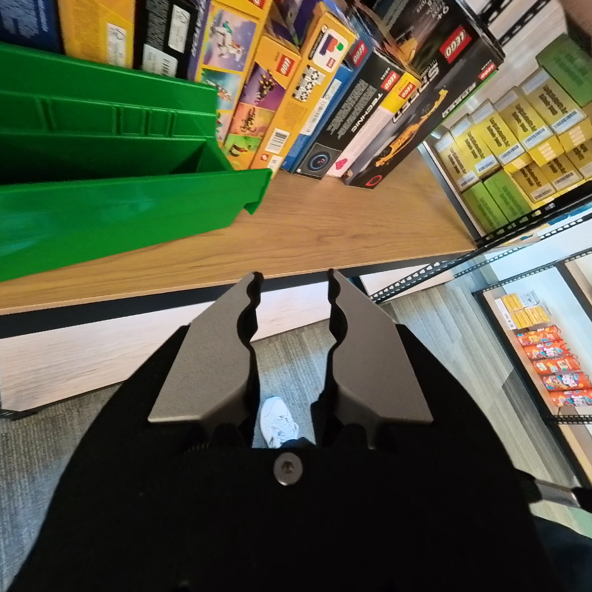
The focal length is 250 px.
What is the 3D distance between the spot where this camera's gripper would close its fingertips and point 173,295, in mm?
164

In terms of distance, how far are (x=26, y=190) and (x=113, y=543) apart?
161 mm

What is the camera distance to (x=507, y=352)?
7.508ft

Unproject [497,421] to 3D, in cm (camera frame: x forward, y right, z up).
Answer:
(174.2, 141.3, -88.3)

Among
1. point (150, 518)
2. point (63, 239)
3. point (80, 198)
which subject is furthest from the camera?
point (63, 239)

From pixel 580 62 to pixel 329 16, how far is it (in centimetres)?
109.1

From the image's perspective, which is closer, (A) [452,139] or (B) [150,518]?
(B) [150,518]

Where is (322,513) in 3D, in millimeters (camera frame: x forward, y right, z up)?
(44, 5, -39)

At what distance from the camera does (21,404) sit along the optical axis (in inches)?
21.45

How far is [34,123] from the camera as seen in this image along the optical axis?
0.181m

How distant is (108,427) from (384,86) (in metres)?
0.450

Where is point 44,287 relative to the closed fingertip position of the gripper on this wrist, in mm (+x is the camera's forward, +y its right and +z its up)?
(40, -195, -8)

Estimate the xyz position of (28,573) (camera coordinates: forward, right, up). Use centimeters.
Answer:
(4.1, -4.5, -4.6)

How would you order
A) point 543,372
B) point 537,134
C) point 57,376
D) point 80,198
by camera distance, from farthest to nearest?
point 543,372, point 537,134, point 57,376, point 80,198

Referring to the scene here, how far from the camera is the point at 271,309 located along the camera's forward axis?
0.994m

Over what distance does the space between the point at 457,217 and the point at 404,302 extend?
94.1 cm

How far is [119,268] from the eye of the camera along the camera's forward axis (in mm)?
227

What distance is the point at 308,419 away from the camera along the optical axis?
0.990m

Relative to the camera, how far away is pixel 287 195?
0.401m

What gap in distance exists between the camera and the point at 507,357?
7.480 feet

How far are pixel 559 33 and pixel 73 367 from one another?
186.6 centimetres

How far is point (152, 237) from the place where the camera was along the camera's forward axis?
0.768 feet

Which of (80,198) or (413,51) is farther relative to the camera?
(413,51)

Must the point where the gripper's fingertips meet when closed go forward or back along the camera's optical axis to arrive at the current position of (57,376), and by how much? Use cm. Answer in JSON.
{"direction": "forward", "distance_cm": 43.9}

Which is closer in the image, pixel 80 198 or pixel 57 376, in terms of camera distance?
pixel 80 198

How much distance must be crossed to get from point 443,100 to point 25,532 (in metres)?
1.171

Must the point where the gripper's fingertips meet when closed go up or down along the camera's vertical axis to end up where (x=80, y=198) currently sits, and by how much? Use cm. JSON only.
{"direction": "up", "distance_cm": 4.2}
